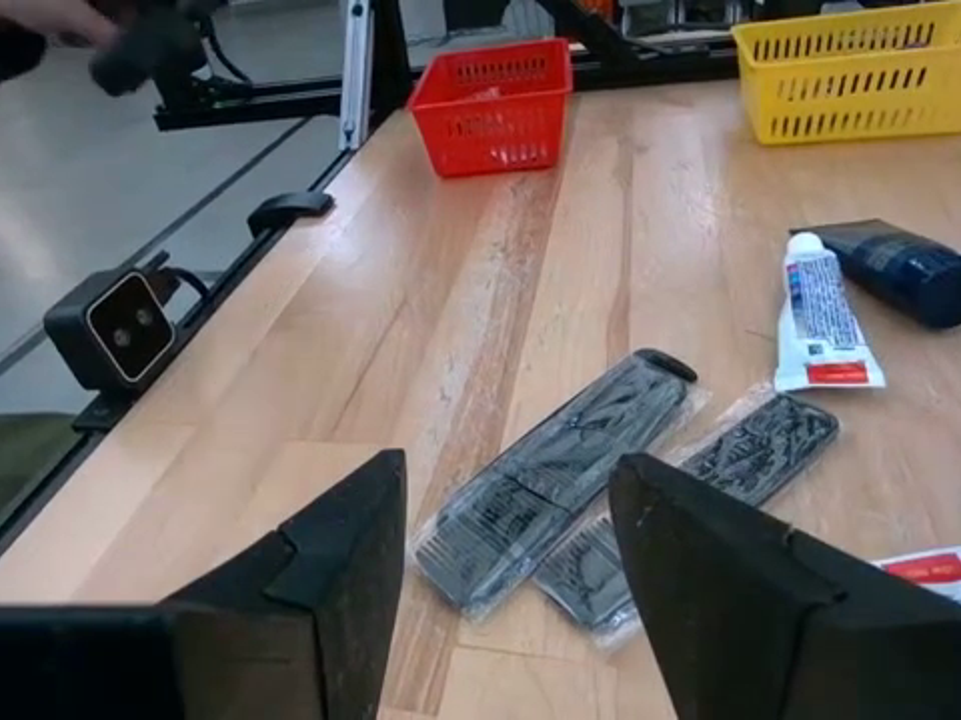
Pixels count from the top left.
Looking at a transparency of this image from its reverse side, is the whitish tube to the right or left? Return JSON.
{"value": "left"}
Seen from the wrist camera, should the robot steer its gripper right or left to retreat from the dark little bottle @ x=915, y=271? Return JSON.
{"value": "left"}
